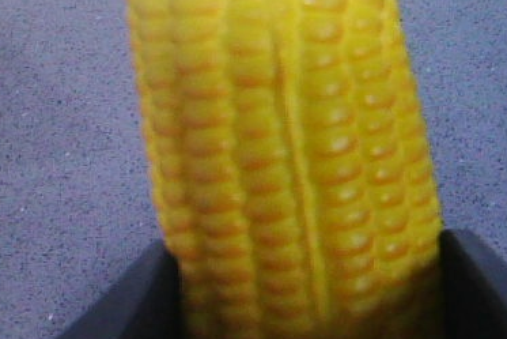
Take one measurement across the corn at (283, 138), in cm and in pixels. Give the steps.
Actual size ≈ 4.2 cm
Endpoints: (149, 160), (422, 117)
Size in the image = sqrt((422 - 149)^2 + (160 - 117)^2) = 276 px
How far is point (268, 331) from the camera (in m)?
0.094
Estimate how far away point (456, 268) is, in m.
0.100
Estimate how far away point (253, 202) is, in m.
0.092
